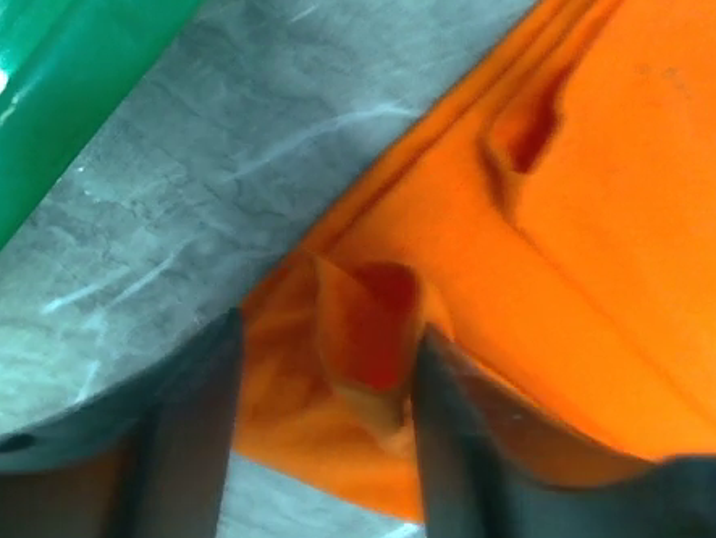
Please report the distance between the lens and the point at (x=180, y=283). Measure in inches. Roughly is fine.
6 in
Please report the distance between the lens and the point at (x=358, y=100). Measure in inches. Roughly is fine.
6 in
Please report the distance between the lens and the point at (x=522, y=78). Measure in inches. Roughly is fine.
6 in
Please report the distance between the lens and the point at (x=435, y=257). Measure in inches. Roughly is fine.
7 in
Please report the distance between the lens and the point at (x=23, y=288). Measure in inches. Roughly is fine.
6 in
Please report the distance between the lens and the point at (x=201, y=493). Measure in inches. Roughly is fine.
4 in
